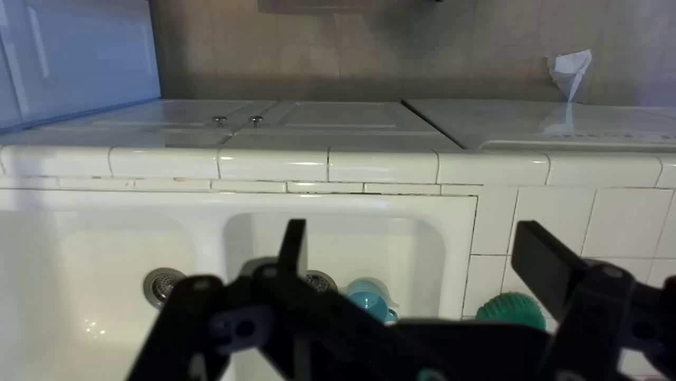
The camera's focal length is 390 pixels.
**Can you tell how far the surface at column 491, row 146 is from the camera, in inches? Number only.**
23.6

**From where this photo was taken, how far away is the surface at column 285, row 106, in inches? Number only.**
45.2

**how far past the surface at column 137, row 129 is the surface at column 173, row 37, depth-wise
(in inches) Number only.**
21.5

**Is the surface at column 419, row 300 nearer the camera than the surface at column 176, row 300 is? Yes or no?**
No.

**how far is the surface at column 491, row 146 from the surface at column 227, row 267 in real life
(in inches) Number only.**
18.5

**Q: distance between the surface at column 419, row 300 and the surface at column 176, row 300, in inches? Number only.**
29.0

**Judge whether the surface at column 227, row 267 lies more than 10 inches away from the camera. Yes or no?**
Yes.

